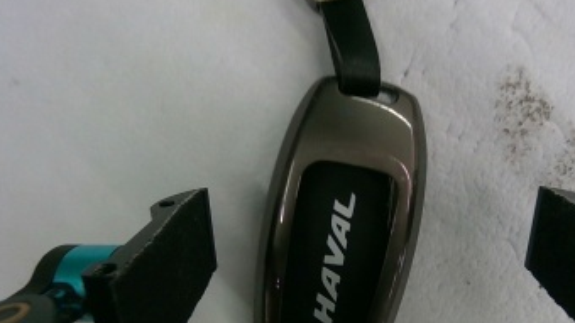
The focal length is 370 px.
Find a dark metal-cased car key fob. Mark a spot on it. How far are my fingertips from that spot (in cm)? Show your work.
Where the fingertips would meet: pixel (359, 219), depth ~ 11.2 cm
Dark metal-cased car key fob: pixel (345, 203), depth ~ 9.9 cm
Ahead = object depth - fingertip depth = 9.9 - 11.2 = -1.3 cm
Right of the fingertips ~ -0.5 cm
Down from the fingertips ~ -0.5 cm
Distance = sqrt(ahead**2 + right**2 + down**2) = sqrt((-1.3)**2 + (-0.5)**2 + (-0.5)**2) = 1.5 cm
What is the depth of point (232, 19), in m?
0.111
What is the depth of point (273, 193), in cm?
9.8
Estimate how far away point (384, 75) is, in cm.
11.2
